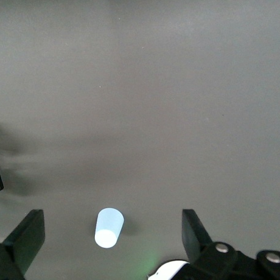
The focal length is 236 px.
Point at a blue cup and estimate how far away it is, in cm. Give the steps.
Pixel: (109, 226)
Endpoints: (101, 246), (114, 208)
Apparent size = sqrt((114 - 101)^2 + (246 - 208)^2) = 40 px
True size ≈ 10.7 cm
Distance from the camera = focal length * true size / apparent size = 236 * 10.7 / 40 = 63.1 cm
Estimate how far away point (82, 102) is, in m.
0.584
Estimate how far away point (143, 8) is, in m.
0.506
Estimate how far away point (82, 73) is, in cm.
56.1
